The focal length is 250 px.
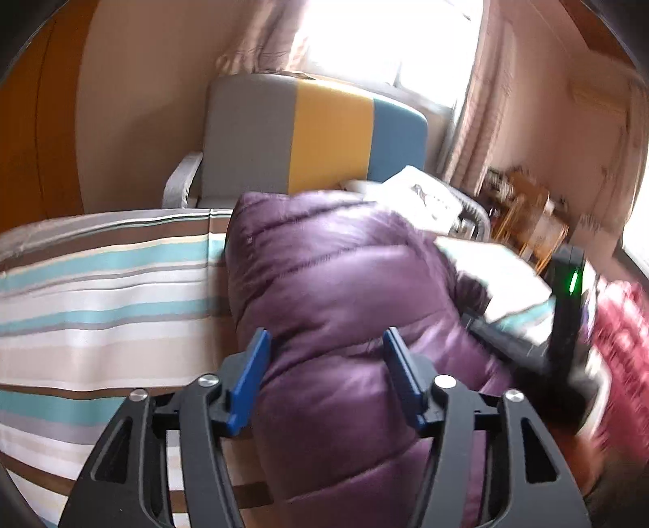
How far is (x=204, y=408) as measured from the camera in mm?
60

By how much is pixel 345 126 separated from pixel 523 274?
91.4 centimetres

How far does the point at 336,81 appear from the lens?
42.96 inches

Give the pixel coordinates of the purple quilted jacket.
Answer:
(324, 264)

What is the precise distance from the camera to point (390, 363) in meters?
0.107

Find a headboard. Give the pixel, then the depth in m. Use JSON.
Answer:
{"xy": [308, 134], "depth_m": 0.944}

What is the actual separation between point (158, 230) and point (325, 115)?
90.1 centimetres

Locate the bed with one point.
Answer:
(101, 293)

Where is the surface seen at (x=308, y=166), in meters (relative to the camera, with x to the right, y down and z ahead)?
(-0.066, -0.447, 1.006)

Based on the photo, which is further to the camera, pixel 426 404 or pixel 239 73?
pixel 239 73

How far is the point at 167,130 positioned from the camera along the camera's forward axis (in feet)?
3.113

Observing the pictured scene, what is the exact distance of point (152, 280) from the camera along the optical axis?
238 millimetres

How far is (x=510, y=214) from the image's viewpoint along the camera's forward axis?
1179 mm

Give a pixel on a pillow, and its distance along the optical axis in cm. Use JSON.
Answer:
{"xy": [422, 195], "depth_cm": 84.0}

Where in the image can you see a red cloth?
[620, 325]

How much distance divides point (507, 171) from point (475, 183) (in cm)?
73.7

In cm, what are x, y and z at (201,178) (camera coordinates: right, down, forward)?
(-49.3, -37.2, 87.7)

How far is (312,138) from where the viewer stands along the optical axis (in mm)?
957

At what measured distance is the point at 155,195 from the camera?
3.685ft

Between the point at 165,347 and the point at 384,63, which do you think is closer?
the point at 165,347

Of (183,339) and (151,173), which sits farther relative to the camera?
(151,173)

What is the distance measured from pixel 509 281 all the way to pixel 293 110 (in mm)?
975
